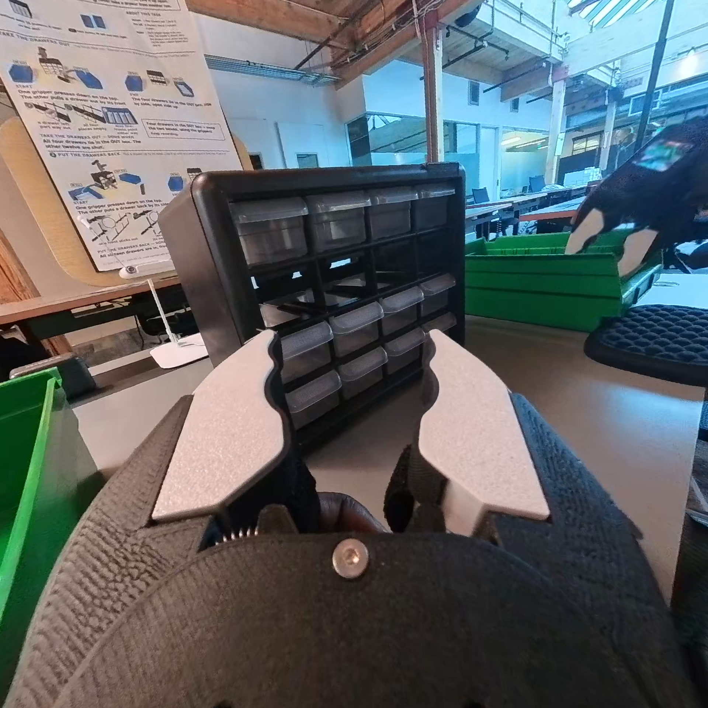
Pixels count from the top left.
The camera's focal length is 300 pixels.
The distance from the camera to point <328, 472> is 9.3 in.
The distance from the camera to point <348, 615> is 1.7 in.
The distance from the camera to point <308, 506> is 6.9 in.
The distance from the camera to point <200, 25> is 142.6 in.
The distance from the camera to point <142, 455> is 2.8 in.
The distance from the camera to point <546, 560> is 2.1 in.
